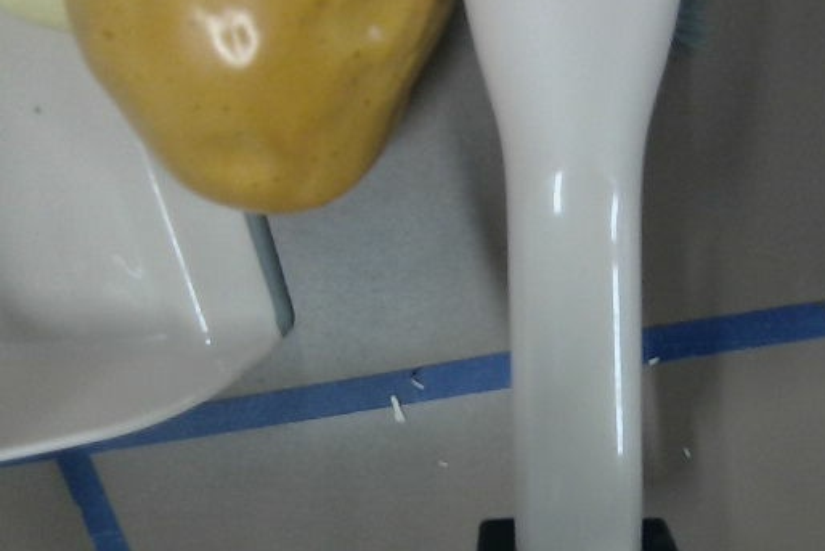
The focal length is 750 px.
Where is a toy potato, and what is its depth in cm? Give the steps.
Pixel: (256, 57)
Edges: (87, 61), (426, 61)
Span in the image = 426 - 87 = 339 px
True span ≈ 5.9 cm
Depth = focal length × true span / span in the image = 750 × 5.9 / 339 = 13.1 cm
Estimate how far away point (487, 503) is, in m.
0.202
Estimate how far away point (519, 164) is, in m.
0.129
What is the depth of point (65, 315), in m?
0.182
